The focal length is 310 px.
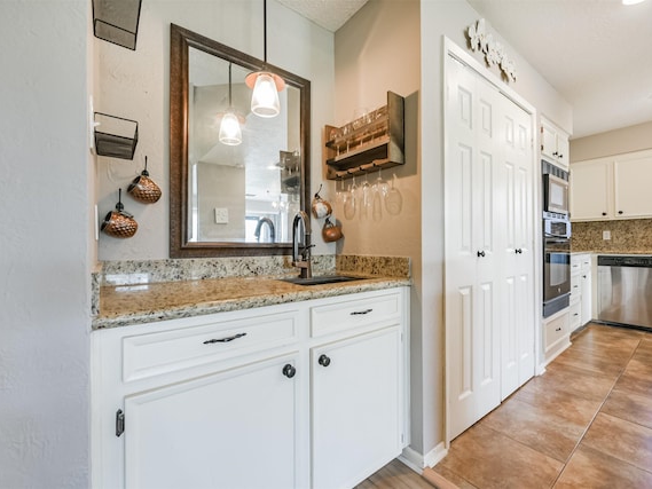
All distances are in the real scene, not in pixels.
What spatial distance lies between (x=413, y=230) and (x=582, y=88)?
9.01 feet

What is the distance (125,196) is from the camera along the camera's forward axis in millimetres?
1350

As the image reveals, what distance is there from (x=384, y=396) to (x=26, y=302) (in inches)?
51.3

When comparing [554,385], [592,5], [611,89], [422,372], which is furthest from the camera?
[611,89]

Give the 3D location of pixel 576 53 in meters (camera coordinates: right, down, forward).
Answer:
(1.90, -1.45, 2.25)

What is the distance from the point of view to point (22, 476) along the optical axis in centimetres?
69

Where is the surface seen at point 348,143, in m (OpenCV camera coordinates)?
(0.13, -0.58, 1.77)

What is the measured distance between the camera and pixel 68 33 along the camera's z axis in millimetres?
721

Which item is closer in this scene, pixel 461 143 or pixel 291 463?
pixel 291 463

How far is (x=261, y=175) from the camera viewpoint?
1.74 meters

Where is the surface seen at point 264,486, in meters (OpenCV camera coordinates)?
(-0.21, 0.83, 1.06)

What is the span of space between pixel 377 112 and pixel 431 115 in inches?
10.6

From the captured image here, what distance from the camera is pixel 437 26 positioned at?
60.6 inches

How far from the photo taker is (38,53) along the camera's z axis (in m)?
0.70

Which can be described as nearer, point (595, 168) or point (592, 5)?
point (592, 5)

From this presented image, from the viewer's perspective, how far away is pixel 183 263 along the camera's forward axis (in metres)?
1.47

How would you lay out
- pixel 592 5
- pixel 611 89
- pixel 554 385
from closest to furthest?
pixel 592 5, pixel 554 385, pixel 611 89

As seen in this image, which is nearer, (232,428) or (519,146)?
(232,428)

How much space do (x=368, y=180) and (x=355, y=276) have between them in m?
0.56

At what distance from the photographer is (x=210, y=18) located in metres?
1.56

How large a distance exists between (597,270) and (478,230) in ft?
10.8

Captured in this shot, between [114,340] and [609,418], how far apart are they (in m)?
2.59

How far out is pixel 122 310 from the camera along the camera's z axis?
32.3 inches
